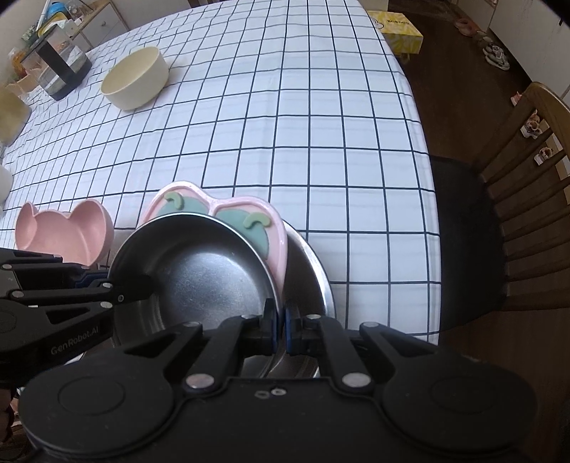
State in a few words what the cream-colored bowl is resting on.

The white tablecloth with dark grid lines

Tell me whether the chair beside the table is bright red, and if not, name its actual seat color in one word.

Black

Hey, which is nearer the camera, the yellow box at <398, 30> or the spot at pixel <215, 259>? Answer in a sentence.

The spot at pixel <215, 259> is the nearer one.

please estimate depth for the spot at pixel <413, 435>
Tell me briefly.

Estimated at 3.5 centimetres.

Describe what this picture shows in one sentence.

A black gripper reaches over a table with a grid-patterned cloth, where metal bowls, a pink and green dish, a pink container and a cream bowl are set out, with a wooden chair to the right.

